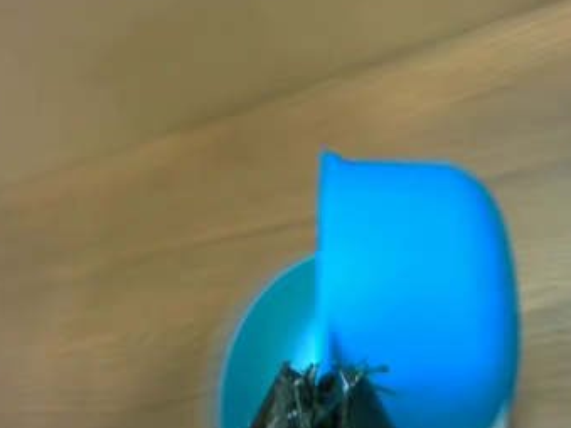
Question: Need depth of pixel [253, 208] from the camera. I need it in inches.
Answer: about 22.3 inches

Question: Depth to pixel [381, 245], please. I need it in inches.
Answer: about 4.0 inches

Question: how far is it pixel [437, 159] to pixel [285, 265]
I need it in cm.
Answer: about 16.9 centimeters

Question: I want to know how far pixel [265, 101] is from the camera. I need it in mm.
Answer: about 623 millimeters

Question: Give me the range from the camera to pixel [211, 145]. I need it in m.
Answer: about 0.649 meters

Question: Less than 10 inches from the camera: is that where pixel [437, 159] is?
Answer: no

